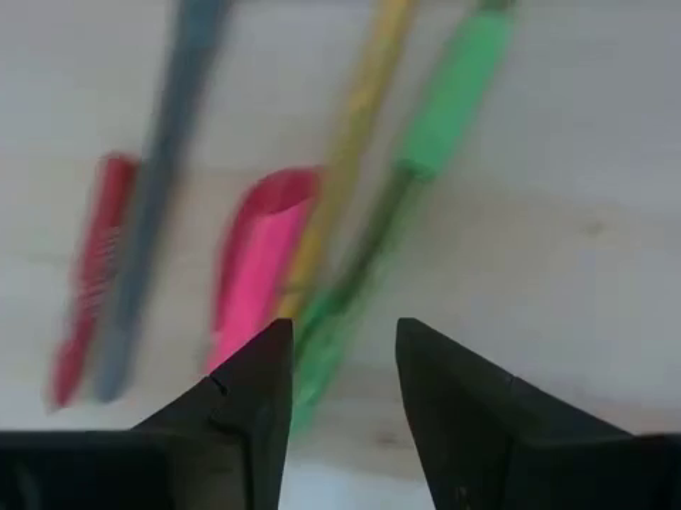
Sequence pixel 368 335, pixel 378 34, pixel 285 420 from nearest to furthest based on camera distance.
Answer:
1. pixel 285 420
2. pixel 378 34
3. pixel 368 335

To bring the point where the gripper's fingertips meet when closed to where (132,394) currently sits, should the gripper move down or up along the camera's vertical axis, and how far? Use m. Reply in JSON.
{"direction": "down", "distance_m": 0.027}

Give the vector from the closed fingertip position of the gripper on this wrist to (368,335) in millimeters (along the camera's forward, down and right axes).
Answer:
(24, 4, 7)

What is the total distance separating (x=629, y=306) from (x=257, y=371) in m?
0.101

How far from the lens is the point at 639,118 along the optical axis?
0.112 meters

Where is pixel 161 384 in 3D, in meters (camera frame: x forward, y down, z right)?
(0.145, 0.042, -0.058)

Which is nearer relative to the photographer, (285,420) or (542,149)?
(285,420)

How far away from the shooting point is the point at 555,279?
4.90 inches

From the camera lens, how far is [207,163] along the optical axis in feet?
0.404

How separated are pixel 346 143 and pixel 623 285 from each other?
0.259ft

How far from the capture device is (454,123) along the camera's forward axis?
0.363ft

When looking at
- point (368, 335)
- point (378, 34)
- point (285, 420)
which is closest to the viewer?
point (285, 420)

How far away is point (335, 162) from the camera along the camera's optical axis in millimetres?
120

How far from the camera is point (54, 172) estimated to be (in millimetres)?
128

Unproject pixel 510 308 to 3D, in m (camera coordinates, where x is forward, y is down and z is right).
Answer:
(0.128, 0.014, 0.045)

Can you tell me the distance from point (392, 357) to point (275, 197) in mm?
57

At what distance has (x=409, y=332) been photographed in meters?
0.100

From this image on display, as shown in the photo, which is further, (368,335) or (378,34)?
(368,335)

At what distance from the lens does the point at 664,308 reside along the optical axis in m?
0.124

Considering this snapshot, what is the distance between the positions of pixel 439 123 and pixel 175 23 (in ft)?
0.232

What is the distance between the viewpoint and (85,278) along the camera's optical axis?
0.135 meters

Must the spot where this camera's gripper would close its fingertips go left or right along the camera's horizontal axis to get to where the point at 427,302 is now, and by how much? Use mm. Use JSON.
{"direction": "right", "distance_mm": 22}

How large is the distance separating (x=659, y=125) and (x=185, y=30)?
11.5 centimetres

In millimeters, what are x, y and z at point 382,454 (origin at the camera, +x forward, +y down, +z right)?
(144, 62, 13)

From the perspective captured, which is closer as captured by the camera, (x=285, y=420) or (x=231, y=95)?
(x=285, y=420)

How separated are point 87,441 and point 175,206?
10.2 cm

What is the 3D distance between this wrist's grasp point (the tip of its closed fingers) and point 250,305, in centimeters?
3.1
